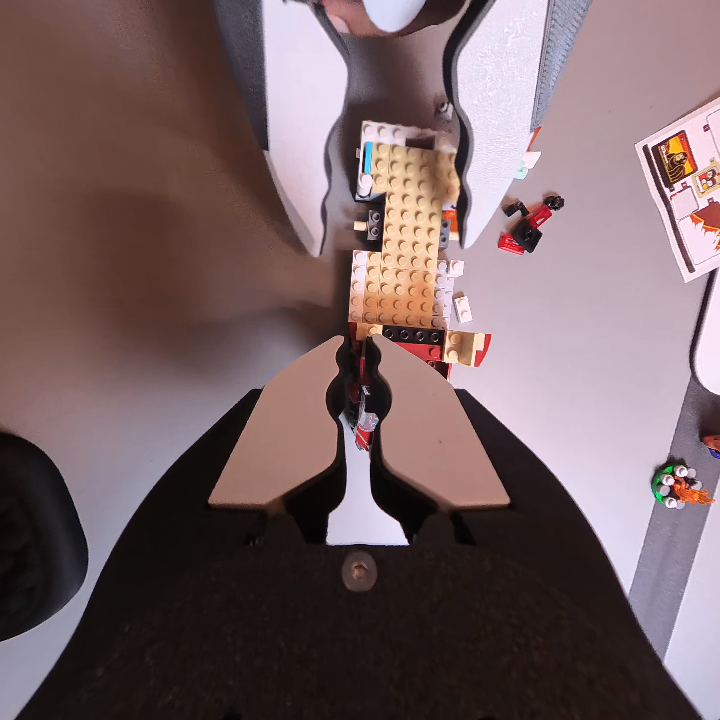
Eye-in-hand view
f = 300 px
1. From the camera, how far is pixel (584, 44), in cm?
approximately 18.4 centimetres
2. Tell me how far into the scene pixel (3, 249) sits, measured from the camera. In cm, please.
approximately 16.9 centimetres
3. Does the camera see pixel (203, 518) from a shorter distance than pixel (83, 252)? Yes or no?
yes
4. Less than 7 centimetres from the camera: is that where pixel (239, 126) is? Yes or no?
no
5. Work out how far pixel (203, 518) is from pixel (3, 249). In cm, please.
approximately 22.0 centimetres
6. Can you measure pixel (83, 252) to pixel (24, 328), in cm?
approximately 5.6 centimetres
